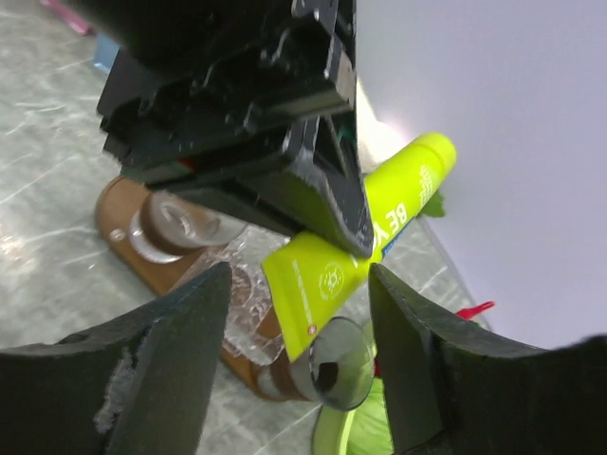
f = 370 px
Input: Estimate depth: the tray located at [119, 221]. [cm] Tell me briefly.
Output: From the lens, the tray located at [119, 221] is about 35.7 cm away.
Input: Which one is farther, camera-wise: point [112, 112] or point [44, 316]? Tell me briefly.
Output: Of point [112, 112] and point [44, 316], the camera is farther from point [44, 316].
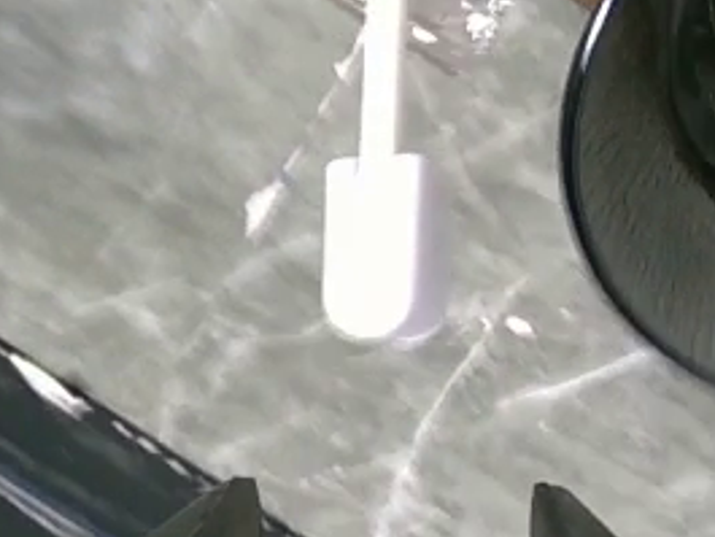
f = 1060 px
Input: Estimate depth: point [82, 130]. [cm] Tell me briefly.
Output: From the lens, point [82, 130] is about 34.4 cm away.
